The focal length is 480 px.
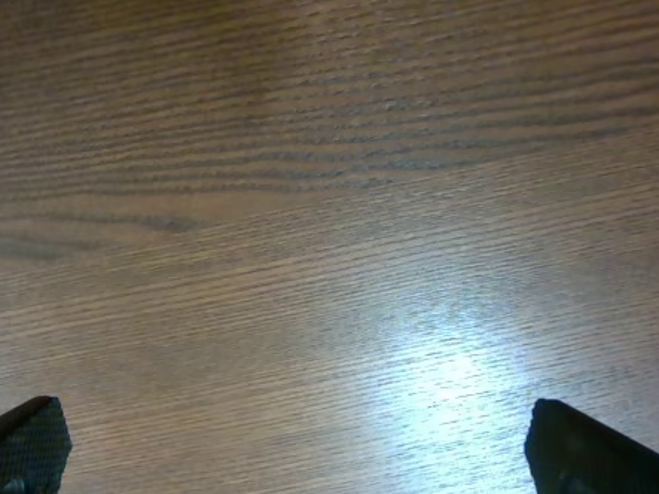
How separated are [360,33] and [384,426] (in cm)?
16.1

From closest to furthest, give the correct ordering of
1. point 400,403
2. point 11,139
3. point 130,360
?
point 11,139 < point 130,360 < point 400,403

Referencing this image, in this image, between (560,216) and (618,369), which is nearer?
(560,216)

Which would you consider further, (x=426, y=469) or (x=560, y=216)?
(x=426, y=469)

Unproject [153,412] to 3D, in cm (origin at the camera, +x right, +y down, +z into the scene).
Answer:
(-7.4, 7.0, 19.9)

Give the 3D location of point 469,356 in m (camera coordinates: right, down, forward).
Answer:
(0.059, 0.047, 0.210)

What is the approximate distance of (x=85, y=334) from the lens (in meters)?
0.185

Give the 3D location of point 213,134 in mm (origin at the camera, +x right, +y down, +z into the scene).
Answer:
(-42, -40, 171)

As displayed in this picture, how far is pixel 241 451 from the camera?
20.9 centimetres

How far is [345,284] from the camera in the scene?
0.637 ft

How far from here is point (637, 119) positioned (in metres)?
0.191

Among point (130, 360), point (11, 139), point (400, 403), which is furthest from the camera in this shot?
point (400, 403)

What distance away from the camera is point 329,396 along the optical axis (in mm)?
207

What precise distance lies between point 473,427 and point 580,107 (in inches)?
5.52

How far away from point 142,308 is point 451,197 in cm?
12.8

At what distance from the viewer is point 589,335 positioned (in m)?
0.215

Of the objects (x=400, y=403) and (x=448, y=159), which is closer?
(x=448, y=159)

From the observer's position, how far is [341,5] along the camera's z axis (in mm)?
165

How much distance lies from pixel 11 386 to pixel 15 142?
0.327ft

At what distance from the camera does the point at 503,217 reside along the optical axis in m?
0.195

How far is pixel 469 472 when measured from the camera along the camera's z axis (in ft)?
0.745

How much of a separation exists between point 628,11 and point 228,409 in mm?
216

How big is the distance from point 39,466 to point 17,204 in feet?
0.394
